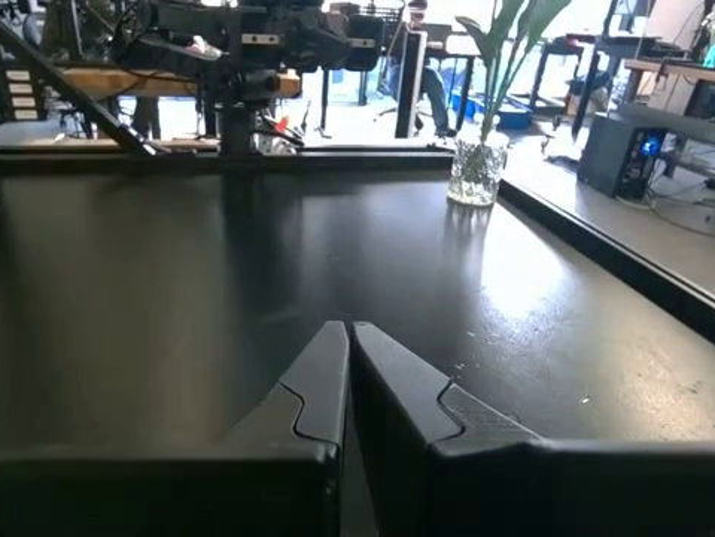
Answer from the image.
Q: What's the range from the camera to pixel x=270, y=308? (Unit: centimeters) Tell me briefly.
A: Measured from the camera, pixel x=270, y=308 is 39.5 centimetres away.
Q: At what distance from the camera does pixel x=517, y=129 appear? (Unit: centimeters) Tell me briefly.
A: The image puts pixel x=517, y=129 at a depth of 460.1 centimetres.
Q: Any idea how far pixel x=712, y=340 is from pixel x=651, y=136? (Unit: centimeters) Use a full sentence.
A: The segment joining pixel x=712, y=340 and pixel x=651, y=136 has a length of 335.7 centimetres.
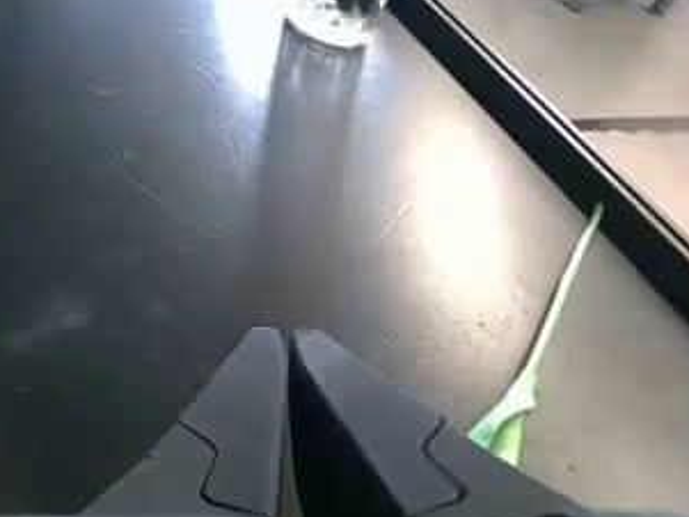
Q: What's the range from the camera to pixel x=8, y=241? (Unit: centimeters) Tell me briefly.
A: Measured from the camera, pixel x=8, y=241 is 29.4 centimetres away.
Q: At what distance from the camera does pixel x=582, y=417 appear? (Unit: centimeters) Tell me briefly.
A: The image puts pixel x=582, y=417 at a depth of 35.7 centimetres.
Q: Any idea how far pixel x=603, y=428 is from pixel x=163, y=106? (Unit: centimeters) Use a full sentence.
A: The segment joining pixel x=603, y=428 and pixel x=163, y=106 has a length of 27.0 centimetres.
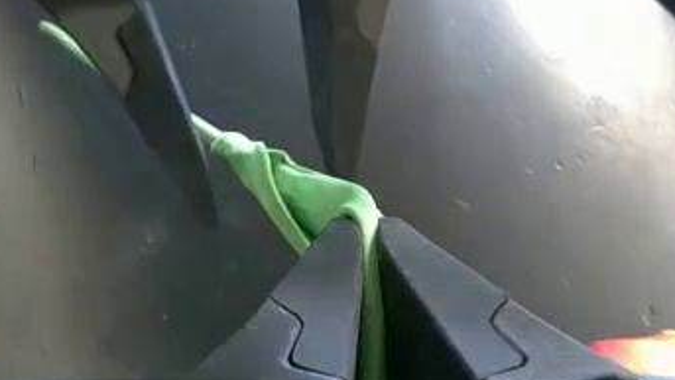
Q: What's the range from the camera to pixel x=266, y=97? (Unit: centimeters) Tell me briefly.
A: Measured from the camera, pixel x=266, y=97 is 30.9 centimetres away.
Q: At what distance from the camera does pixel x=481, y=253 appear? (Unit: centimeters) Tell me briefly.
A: The image puts pixel x=481, y=253 at a depth of 28.5 centimetres.
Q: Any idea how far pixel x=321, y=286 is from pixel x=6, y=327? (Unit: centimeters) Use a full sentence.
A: The segment joining pixel x=321, y=286 and pixel x=6, y=327 has a length of 20.9 centimetres.
